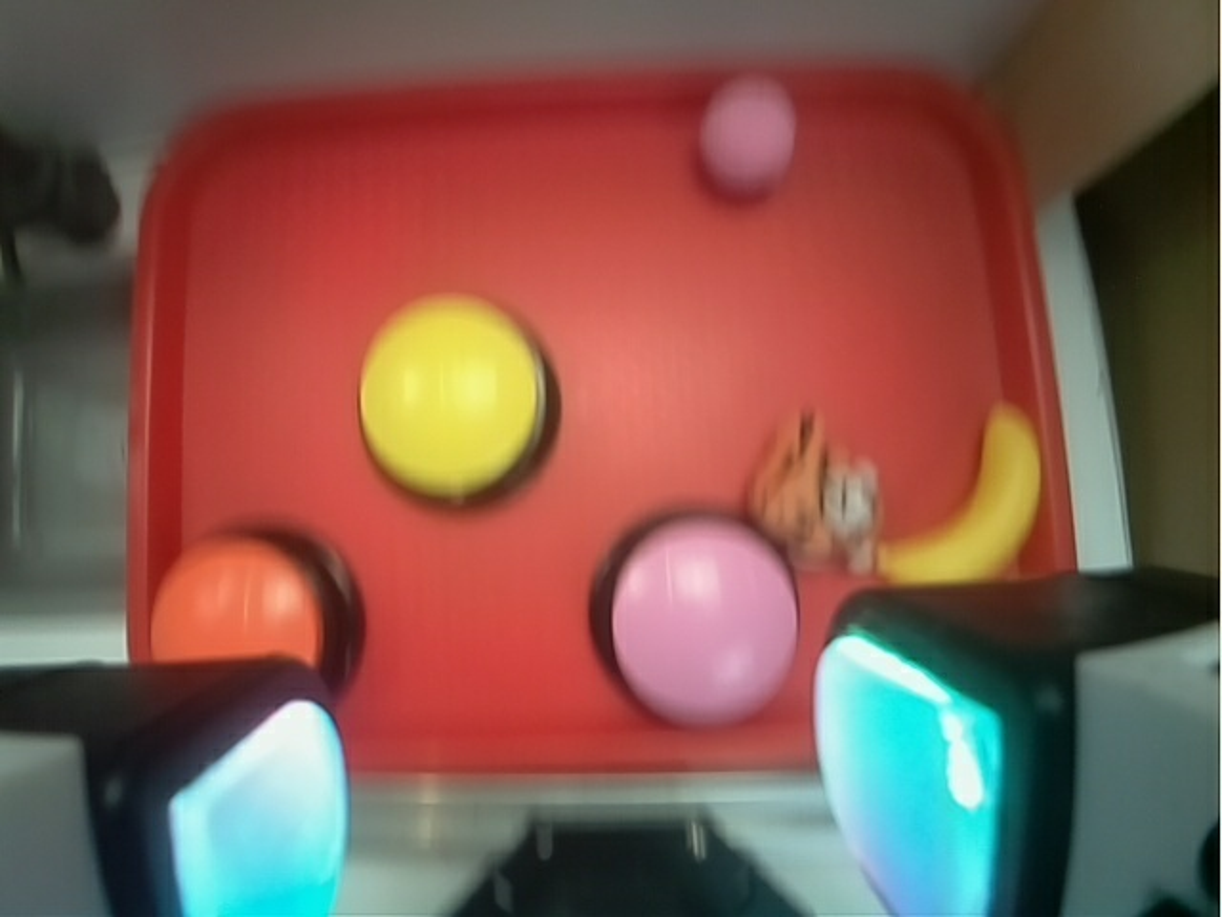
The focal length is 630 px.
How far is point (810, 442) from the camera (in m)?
0.261
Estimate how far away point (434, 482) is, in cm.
25.2
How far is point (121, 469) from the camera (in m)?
0.288
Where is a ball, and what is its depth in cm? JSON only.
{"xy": [749, 134], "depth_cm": 27.1}
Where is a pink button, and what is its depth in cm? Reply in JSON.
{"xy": [703, 619], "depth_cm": 23.7}
